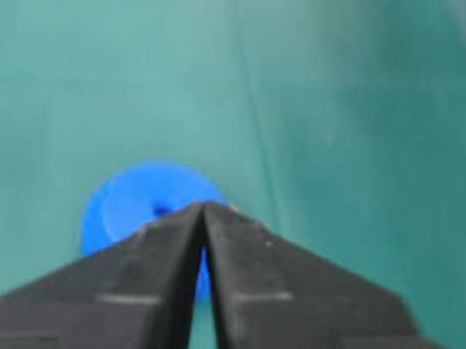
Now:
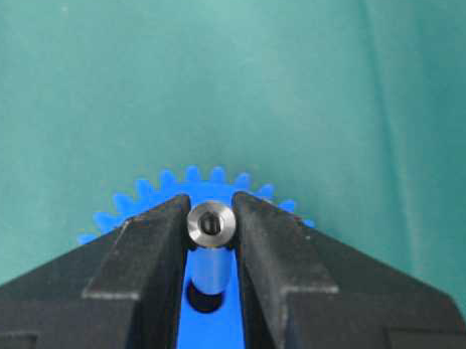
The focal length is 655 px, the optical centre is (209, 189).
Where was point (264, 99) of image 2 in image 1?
[211, 159]
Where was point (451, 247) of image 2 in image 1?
[317, 236]
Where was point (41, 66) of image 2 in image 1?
[85, 135]
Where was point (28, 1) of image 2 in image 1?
[79, 105]
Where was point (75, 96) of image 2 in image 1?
[103, 150]
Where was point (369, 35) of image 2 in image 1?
[271, 134]
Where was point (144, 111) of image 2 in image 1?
[142, 160]
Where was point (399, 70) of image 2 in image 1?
[288, 151]
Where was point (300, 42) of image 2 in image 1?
[232, 134]
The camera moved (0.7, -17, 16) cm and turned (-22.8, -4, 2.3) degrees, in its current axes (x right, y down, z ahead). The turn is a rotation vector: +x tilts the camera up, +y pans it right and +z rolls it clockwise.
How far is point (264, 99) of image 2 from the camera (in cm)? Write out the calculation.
Match in image 1: (211, 159)
Lens distortion: small
Corrected for the turn = (211, 159) rotated by (22.8, 4, -2.3) degrees = (253, -124)
Disparity in y = -124 - 99 = -223 px
Pixels from centre = -124 - 189 = -313 px
Depth = (focal length * move down - pixels from centre * move ahead) / disparity = (655 * (-17) - (-313) * 16) / (-223) = (-11135 - (-5008)) / (-223) = -6127 / (-223) = 27.5 cm
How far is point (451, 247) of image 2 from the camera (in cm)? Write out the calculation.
Match in image 1: (317, 236)
Lens distortion: small
Corrected for the turn = (317, 236) rotated by (22.8, 4, -2.3) degrees = (369, -40)
Disparity in y = -40 - 247 = -287 px
Pixels from centre = -40 - 189 = -229 px
Depth = (focal length * move down - pixels from centre * move ahead) / disparity = (655 * (-17) - (-229) * 16) / (-287) = (-11135 - (-3664)) / (-287) = -7471 / (-287) = 26.0 cm
